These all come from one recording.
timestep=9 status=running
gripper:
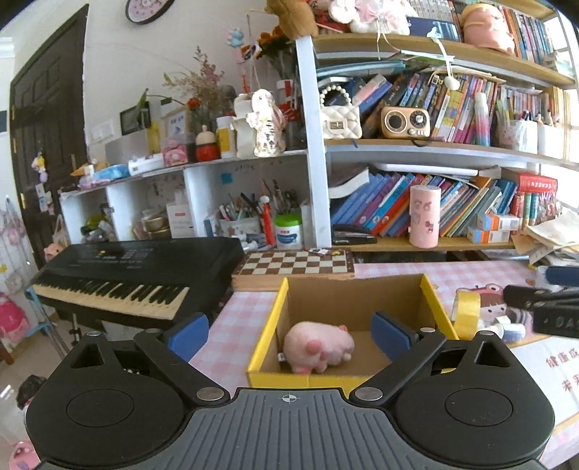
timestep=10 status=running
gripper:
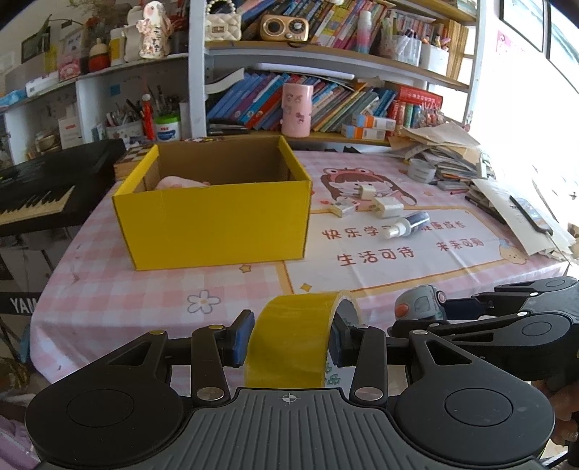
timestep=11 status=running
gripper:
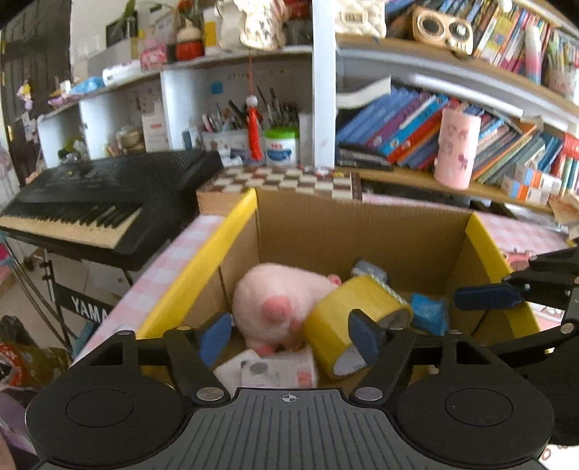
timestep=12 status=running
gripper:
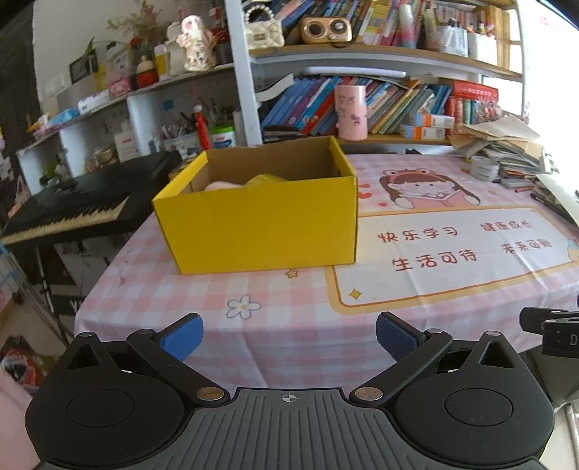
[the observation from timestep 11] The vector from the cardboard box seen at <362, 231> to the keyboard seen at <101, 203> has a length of 0.546 metres.
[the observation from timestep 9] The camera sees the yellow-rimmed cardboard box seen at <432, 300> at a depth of 0.342 metres.
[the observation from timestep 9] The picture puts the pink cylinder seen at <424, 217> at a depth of 0.638 metres.
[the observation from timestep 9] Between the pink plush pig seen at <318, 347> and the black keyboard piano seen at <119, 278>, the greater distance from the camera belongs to the black keyboard piano.
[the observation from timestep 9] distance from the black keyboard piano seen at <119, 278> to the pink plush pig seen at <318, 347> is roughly 0.633 metres
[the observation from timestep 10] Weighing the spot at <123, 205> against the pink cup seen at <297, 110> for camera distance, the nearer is the spot at <123, 205>.
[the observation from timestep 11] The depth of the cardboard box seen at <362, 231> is 0.262 metres.
